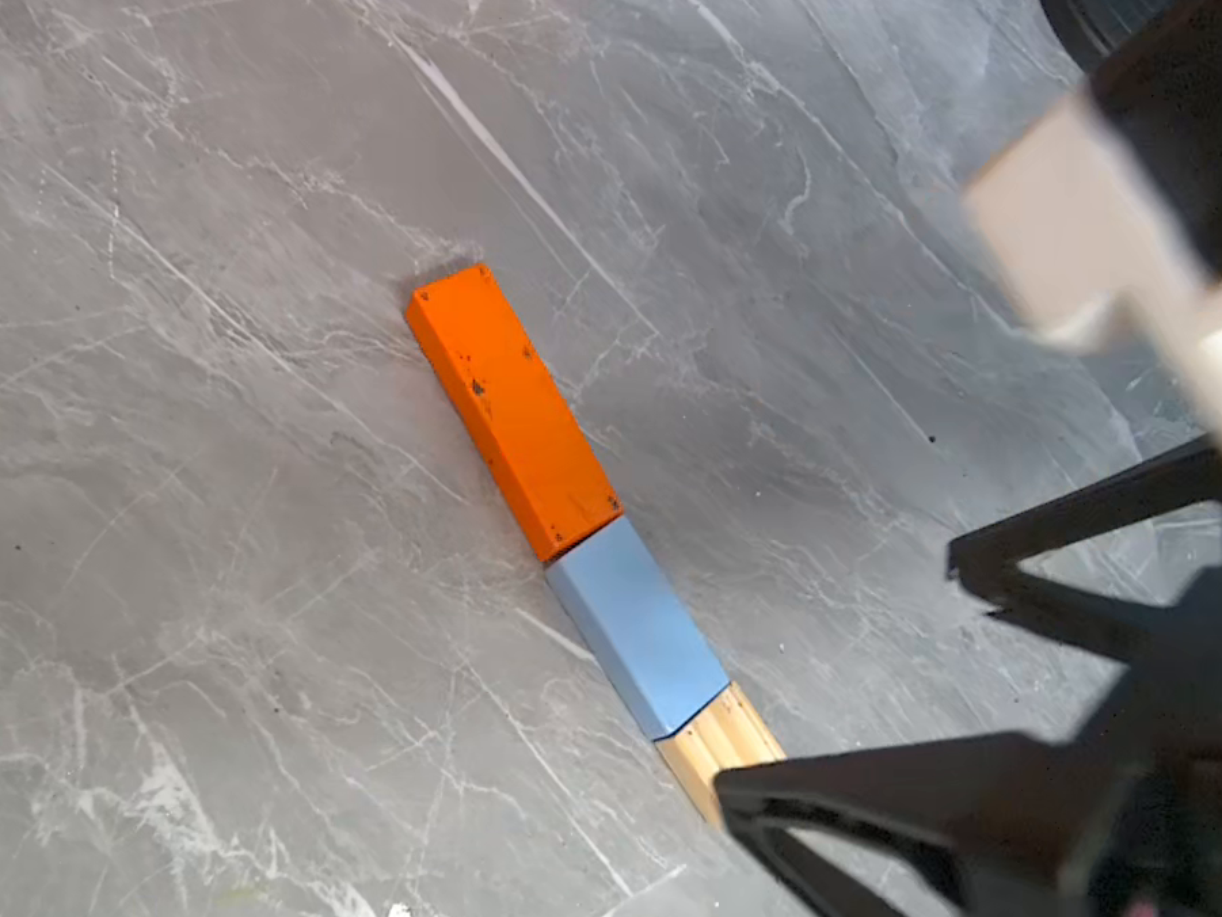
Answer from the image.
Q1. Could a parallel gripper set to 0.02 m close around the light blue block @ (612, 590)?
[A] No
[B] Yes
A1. A

